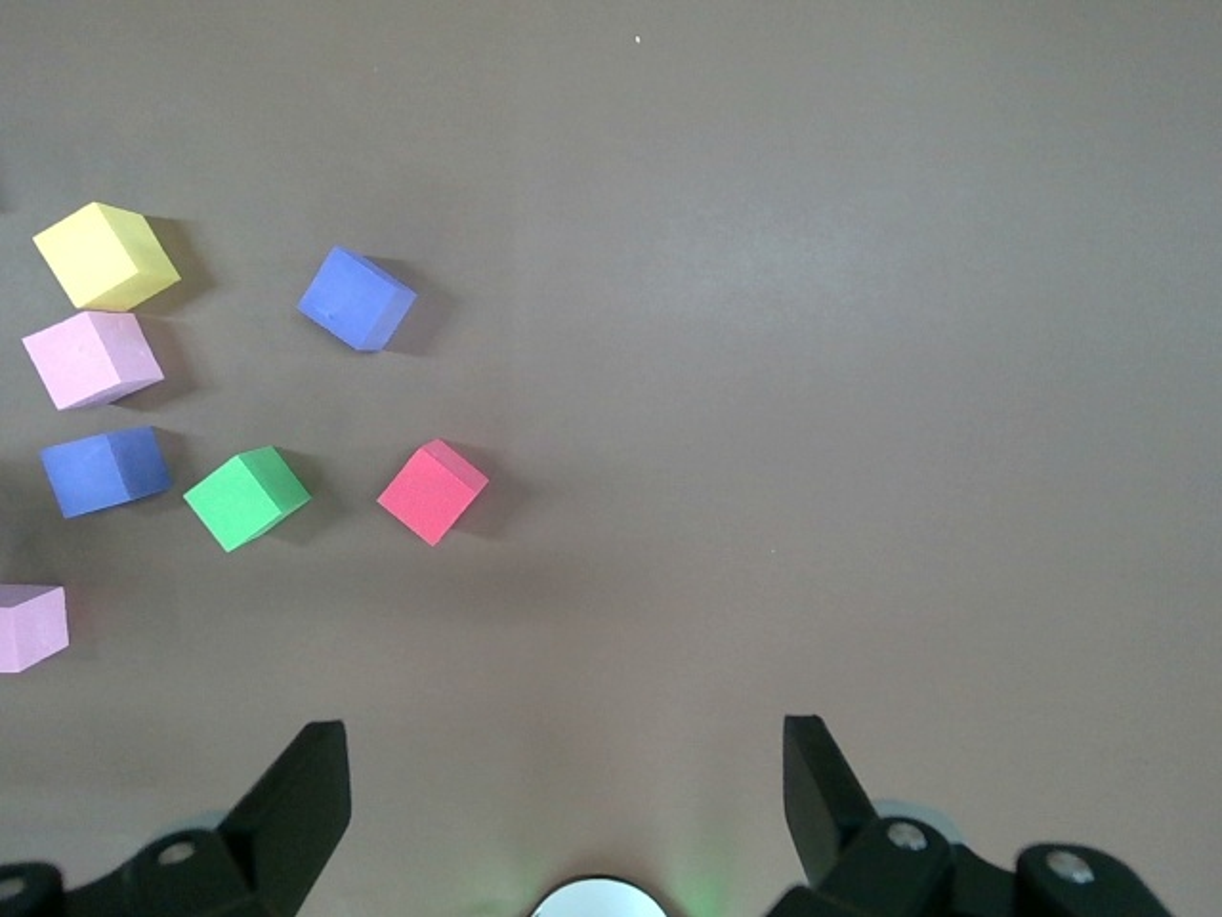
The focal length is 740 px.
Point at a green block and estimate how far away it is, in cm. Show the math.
Pixel: (252, 491)
Opposite edges: (206, 525), (286, 467)
Apparent span = sqrt((286 - 206)**2 + (525 - 467)**2) = 99 px
Actual span ~ 8.0 cm
Distance = focal length * actual span / apparent span = 740 * 8.0 / 99 = 59.8 cm
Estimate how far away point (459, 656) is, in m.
0.691
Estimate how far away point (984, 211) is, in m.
0.623
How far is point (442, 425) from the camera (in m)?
0.659
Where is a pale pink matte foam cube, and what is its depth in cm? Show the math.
Pixel: (31, 610)
Opposite edges: (34, 585), (34, 663)
Apparent span = 663 - 585 = 78 px
Actual span ~ 6.9 cm
Distance = focal length * actual span / apparent span = 740 * 6.9 / 78 = 65.5 cm
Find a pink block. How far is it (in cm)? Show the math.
Pixel: (90, 358)
Opposite edges: (74, 315), (111, 399)
Apparent span = sqrt((111 - 74)**2 + (399 - 315)**2) = 92 px
Actual span ~ 7.2 cm
Distance = focal length * actual span / apparent span = 740 * 7.2 / 92 = 57.9 cm
